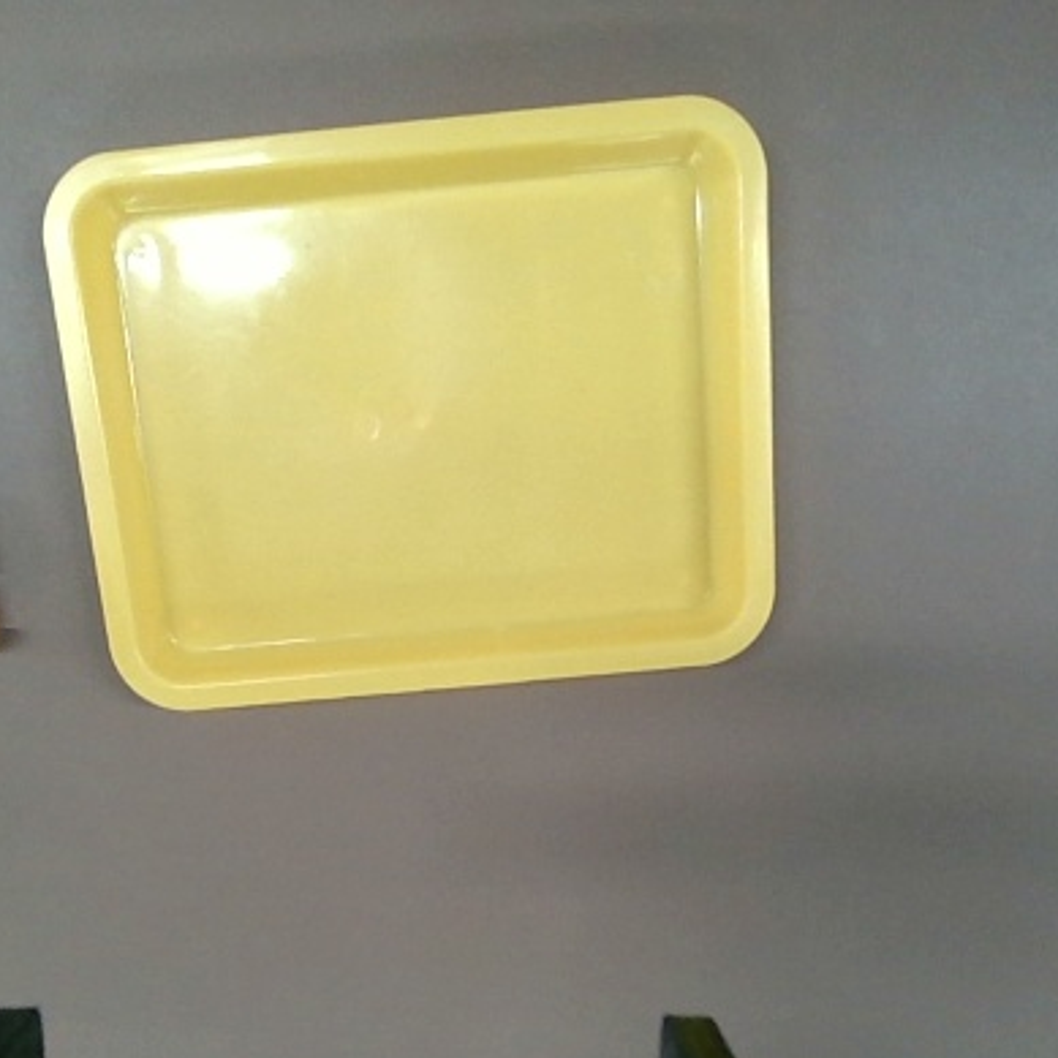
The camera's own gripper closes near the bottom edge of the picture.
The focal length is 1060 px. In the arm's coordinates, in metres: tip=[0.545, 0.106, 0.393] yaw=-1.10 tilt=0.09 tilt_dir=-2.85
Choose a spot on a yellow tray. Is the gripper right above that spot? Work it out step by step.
Yellow tray: pixel (420, 382)
Going straight down, the gripper lands at: (414, 619)
Error right in the image: about 0.005 m
Error up in the image: about 0.120 m
Image right, in the arm's axes = (cos(yaw), sin(yaw)) = (cos(-1.10), sin(-1.10)) = (0.454, -0.891)
Image up, in the arm's axes = (-sin(yaw), cos(yaw)) = (0.891, 0.454)
Move = error right * image right + error up * image up = 0.005 * (0.454, -0.891) + 0.120 * (0.891, 0.454) = (0.109, 0.050) m
Goal = tip + move = (0.545, 0.106) + (0.109, 0.050) = (0.654, 0.156) m
Length of the move = sqrt(0.109^2 + 0.050^2) = 0.120 m
Lined up (within 0.02 m)? 0.120 >= 0.02, so no
